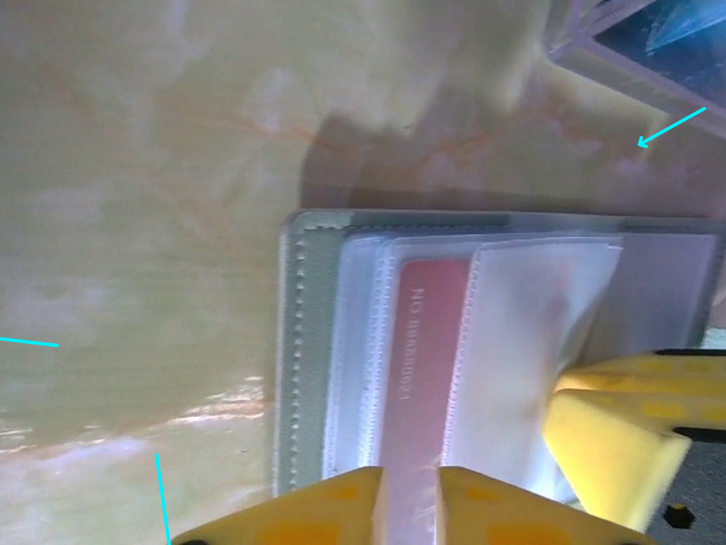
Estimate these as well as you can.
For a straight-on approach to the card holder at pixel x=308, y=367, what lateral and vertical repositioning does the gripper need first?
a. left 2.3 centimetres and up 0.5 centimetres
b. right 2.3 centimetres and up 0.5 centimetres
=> a. left 2.3 centimetres and up 0.5 centimetres
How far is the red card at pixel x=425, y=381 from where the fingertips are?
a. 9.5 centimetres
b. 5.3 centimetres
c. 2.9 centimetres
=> c. 2.9 centimetres
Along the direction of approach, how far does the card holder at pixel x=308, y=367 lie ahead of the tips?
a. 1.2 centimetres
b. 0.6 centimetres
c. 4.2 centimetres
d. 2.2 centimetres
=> d. 2.2 centimetres
